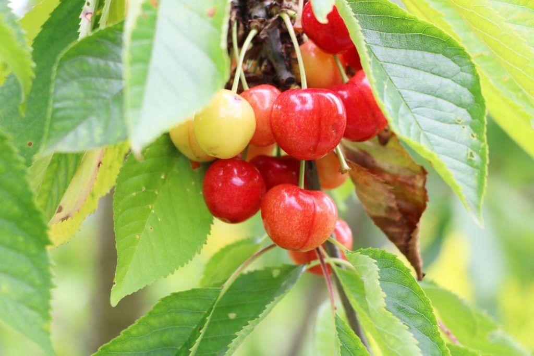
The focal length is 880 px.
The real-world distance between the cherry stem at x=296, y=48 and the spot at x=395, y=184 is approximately 0.064 metres.
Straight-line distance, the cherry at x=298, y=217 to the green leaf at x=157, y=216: 0.047 metres.
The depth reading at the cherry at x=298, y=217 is 0.259 metres.
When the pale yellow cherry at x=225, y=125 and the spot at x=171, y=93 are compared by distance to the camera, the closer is the spot at x=171, y=93.
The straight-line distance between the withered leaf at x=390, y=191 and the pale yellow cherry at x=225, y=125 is 0.076 metres.
